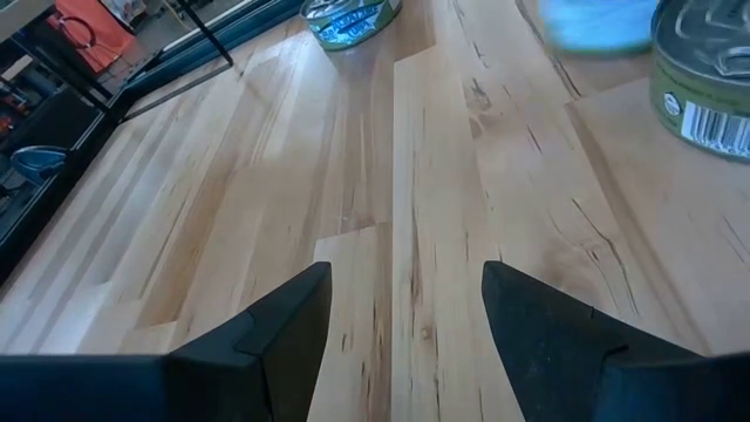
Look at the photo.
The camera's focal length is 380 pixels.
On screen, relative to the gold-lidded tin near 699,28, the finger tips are lower.
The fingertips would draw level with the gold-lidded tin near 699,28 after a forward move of 5 cm.
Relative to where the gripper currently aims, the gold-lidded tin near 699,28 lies 10 cm to the right and 7 cm up.
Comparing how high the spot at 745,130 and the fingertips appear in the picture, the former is higher.
